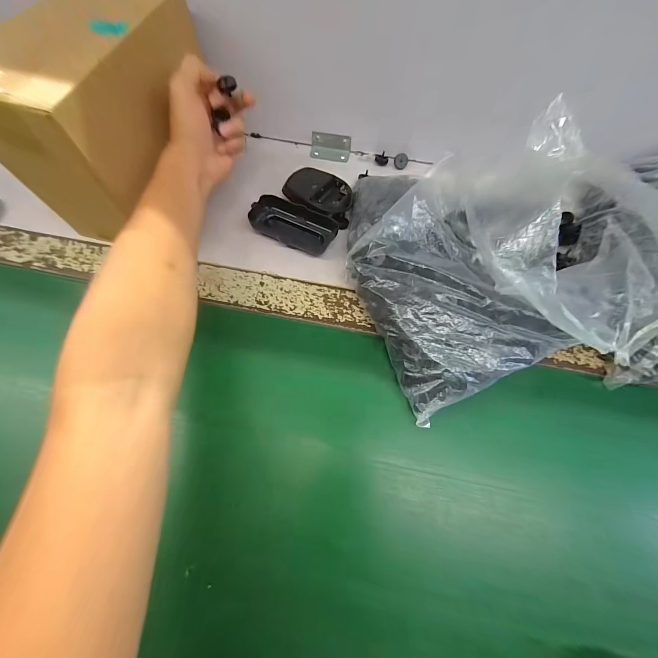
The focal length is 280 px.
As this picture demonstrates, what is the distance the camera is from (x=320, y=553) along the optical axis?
330mm

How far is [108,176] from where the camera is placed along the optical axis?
264 mm

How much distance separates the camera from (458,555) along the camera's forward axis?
29.3 centimetres

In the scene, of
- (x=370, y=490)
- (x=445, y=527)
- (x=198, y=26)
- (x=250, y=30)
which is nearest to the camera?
(x=445, y=527)

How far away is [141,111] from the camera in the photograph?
0.279 metres

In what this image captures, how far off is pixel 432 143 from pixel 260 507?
654 mm

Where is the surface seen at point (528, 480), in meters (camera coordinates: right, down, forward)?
(0.361, 0.273, 0.511)

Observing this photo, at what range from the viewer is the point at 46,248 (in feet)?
1.164

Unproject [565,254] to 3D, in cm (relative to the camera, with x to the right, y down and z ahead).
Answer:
(29.6, -9.3, 35.5)

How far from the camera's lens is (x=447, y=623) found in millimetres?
276

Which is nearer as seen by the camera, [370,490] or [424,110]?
[370,490]

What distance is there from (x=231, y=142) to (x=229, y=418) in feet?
1.054

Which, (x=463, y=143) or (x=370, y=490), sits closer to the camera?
(x=370, y=490)

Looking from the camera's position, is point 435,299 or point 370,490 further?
point 370,490

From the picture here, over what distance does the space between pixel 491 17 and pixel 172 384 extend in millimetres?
684

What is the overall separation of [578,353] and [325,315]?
282 millimetres

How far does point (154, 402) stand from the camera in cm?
19.4

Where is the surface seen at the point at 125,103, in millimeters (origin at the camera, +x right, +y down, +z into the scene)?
(-188, -208, 261)

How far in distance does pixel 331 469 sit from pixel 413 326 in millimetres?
220

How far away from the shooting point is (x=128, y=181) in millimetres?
288

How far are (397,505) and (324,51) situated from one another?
2.397ft

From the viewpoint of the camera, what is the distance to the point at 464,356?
26.9cm

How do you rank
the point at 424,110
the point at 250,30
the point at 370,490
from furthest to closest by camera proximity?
the point at 424,110 > the point at 250,30 > the point at 370,490
